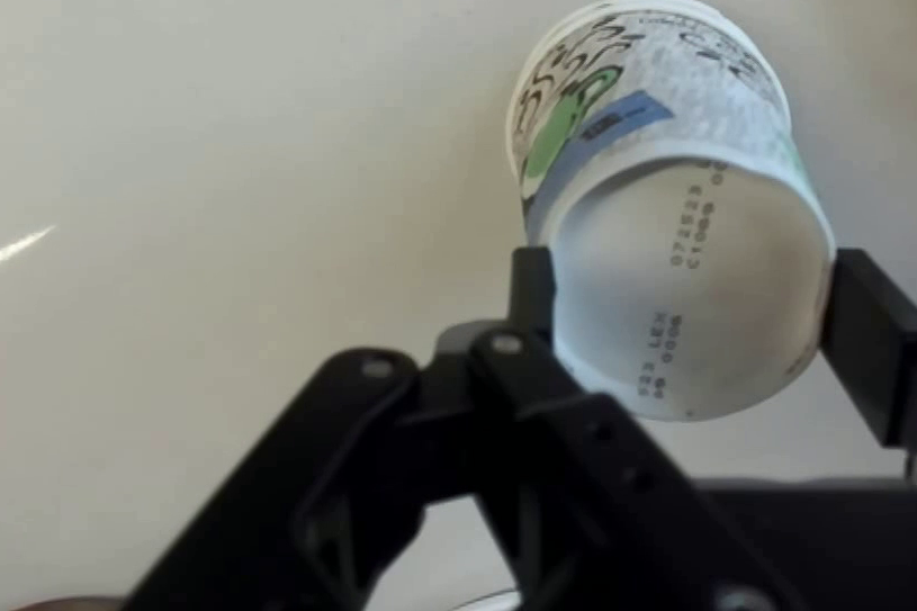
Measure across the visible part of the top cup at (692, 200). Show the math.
Real size ~ 5.5 cm
Edge pixels: (529, 241), (803, 173)
Apparent size = sqrt((803 - 529)**2 + (241 - 173)**2) = 282 px
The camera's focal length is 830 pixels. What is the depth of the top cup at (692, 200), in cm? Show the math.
Distance from the camera = focal length * real size / apparent size = 830 * 5.5 / 282 = 16.2 cm
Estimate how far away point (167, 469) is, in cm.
35.8
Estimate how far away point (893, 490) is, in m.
0.096
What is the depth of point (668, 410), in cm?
16.9
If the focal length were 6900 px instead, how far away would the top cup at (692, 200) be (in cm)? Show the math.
Distance from the camera = focal length * real size / apparent size = 6900 * 5.5 / 282 = 134.6 cm
